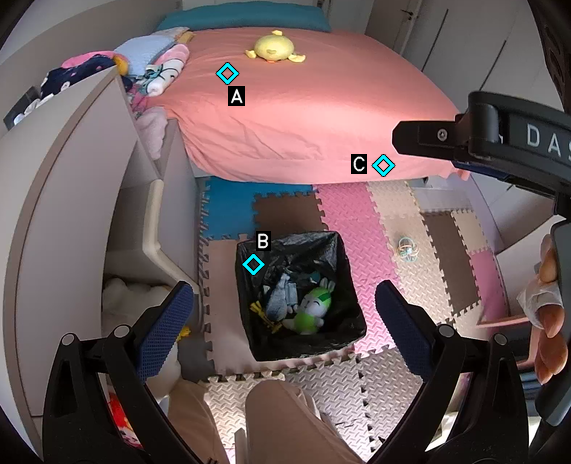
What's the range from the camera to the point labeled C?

96.6 cm

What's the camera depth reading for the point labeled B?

69.6 cm

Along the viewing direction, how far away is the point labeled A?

70.5 cm

